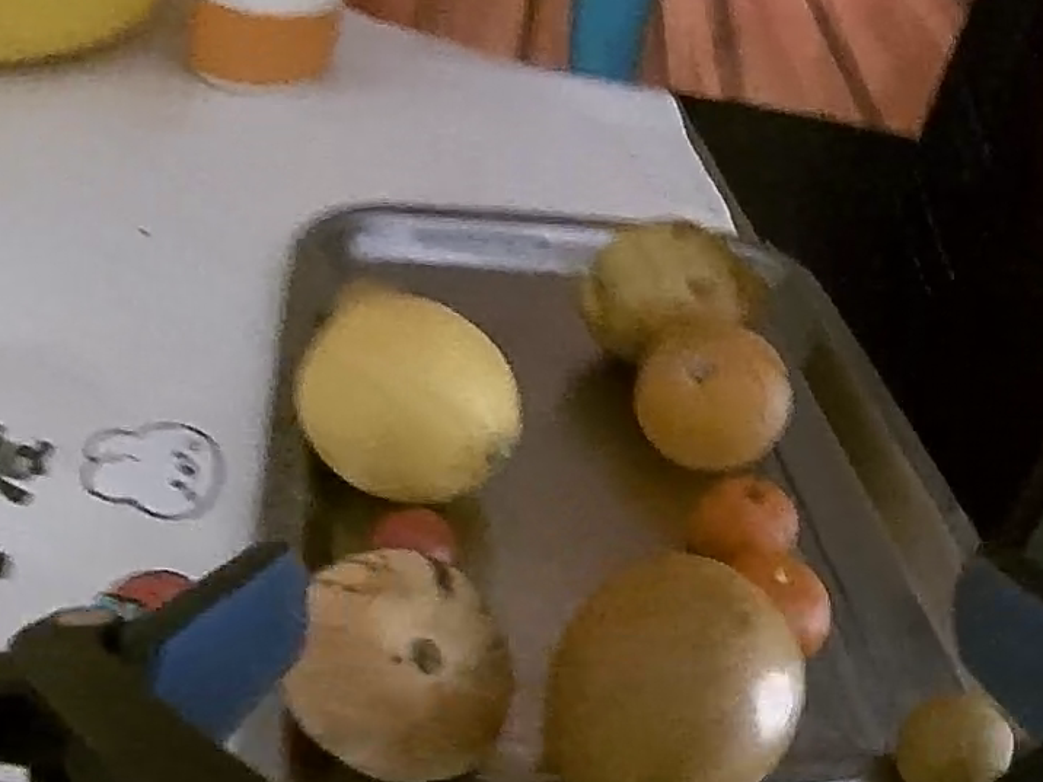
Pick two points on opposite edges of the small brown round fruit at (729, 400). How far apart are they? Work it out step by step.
Actual size ~ 4.9 cm
Opposite edges: (634, 400), (791, 400)
Apparent size = 791 - 634 = 157 px
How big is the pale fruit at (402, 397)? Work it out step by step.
Actual size ~ 6.1 cm
Opposite edges: (322, 328), (490, 473)
Apparent size = sqrt((490 - 322)**2 + (473 - 328)**2) = 222 px
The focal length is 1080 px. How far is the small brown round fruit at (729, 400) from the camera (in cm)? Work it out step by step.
Distance from the camera = focal length * actual size / apparent size = 1080 * 4.9 / 157 = 33.7 cm
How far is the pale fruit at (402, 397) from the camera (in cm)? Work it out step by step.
Distance from the camera = focal length * actual size / apparent size = 1080 * 6.1 / 222 = 29.7 cm
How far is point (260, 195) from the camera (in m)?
0.433
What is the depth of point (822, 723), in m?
0.261
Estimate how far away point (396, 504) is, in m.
0.295
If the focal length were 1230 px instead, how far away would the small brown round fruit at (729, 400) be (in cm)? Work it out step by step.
Distance from the camera = focal length * actual size / apparent size = 1230 * 4.9 / 157 = 38.4 cm
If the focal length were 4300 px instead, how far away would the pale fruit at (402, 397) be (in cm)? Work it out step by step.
Distance from the camera = focal length * actual size / apparent size = 4300 * 6.1 / 222 = 118.2 cm
